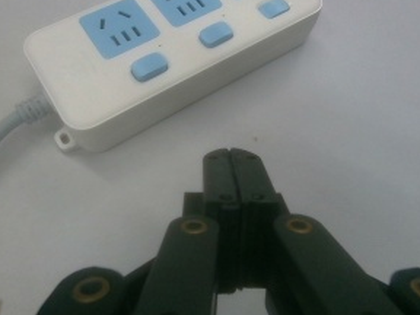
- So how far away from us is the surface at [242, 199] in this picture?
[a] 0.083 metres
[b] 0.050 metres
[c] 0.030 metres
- a
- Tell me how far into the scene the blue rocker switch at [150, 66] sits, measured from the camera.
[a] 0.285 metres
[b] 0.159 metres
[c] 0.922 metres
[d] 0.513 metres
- b
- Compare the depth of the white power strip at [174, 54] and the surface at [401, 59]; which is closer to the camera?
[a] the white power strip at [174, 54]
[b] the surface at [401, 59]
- a
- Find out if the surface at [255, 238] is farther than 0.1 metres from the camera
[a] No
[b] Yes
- a
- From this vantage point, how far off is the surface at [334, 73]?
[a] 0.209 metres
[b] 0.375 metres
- a
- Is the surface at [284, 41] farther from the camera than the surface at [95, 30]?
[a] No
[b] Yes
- b
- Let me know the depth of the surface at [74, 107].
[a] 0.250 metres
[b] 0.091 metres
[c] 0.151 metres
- c
